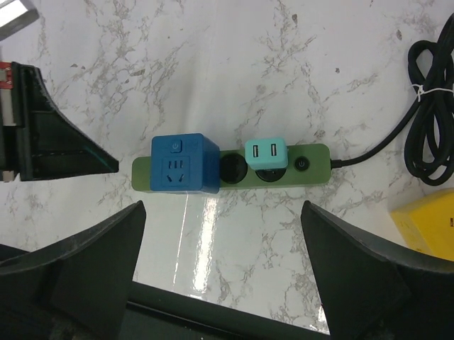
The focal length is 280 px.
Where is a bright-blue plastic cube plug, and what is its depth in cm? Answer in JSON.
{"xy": [185, 159], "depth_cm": 28.2}
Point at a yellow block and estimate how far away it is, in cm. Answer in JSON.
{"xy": [424, 222], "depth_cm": 24.7}
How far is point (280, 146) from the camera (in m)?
0.273
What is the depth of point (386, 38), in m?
0.334
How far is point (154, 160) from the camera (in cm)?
29.2
